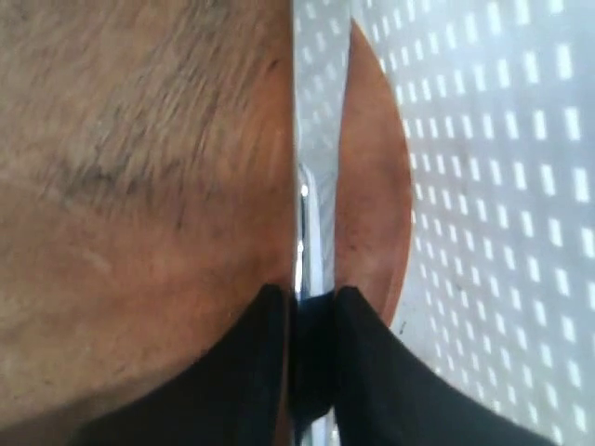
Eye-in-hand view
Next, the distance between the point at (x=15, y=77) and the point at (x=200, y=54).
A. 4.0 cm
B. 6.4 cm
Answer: A.
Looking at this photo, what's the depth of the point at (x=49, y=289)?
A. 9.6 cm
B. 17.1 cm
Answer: A.
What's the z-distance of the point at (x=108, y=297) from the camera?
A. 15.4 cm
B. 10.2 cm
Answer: B.
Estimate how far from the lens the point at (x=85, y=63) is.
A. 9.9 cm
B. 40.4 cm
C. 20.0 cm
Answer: A.
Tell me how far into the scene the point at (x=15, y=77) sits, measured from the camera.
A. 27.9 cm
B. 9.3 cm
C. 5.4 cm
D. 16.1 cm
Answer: B.
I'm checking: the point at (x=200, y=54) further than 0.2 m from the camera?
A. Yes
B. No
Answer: B.
